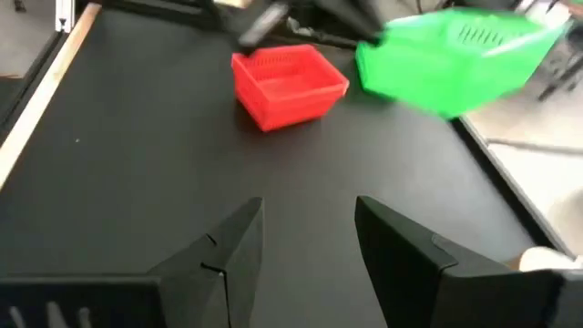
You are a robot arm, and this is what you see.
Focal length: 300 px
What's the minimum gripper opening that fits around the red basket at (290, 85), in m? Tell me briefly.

The estimated width of the red basket at (290, 85) is 0.166 meters.

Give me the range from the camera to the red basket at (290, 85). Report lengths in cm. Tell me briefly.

From the lens, the red basket at (290, 85) is about 51.8 centimeters away.

